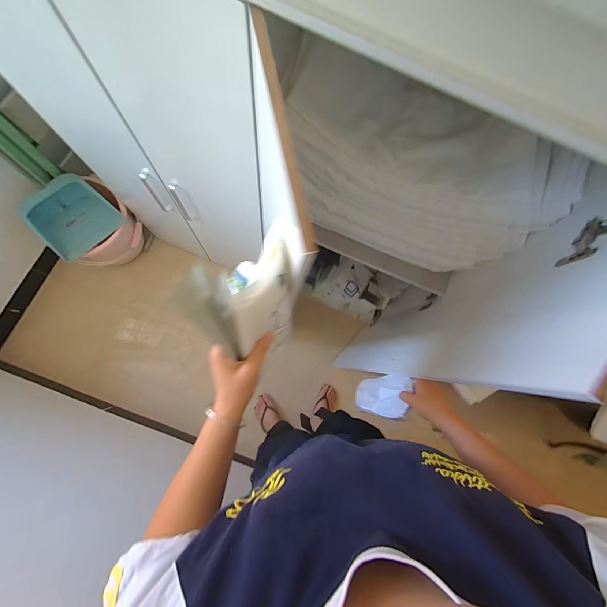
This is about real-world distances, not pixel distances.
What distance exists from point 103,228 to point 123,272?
0.984ft

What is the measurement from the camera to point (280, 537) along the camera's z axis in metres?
0.21

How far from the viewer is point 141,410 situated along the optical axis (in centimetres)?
135.4

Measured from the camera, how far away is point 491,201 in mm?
632

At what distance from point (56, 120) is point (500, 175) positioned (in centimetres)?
114.3

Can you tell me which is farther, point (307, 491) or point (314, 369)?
point (314, 369)

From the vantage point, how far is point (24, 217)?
107.4cm

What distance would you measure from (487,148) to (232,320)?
26.26 inches

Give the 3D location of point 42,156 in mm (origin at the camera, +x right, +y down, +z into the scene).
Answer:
(-1024, -575, 1100)

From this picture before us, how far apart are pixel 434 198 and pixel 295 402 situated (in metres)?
1.15

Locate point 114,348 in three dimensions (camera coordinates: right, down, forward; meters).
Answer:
(-0.902, 0.214, 1.338)

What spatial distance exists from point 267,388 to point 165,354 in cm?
51.9

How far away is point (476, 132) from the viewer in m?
0.62

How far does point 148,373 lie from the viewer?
1.35 m

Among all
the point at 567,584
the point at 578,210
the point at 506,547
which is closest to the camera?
the point at 567,584

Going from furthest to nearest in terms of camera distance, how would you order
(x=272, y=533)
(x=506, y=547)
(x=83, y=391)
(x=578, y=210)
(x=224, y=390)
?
(x=83, y=391), (x=578, y=210), (x=224, y=390), (x=272, y=533), (x=506, y=547)

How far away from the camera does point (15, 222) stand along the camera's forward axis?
4.181 feet

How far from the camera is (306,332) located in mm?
1483

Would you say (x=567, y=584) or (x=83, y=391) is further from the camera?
(x=83, y=391)

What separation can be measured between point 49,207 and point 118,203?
10.53 inches

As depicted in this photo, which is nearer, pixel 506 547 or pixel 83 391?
pixel 506 547

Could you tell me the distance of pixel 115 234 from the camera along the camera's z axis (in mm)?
1185

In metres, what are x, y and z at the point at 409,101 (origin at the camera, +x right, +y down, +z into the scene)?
(0.230, -0.438, 0.607)
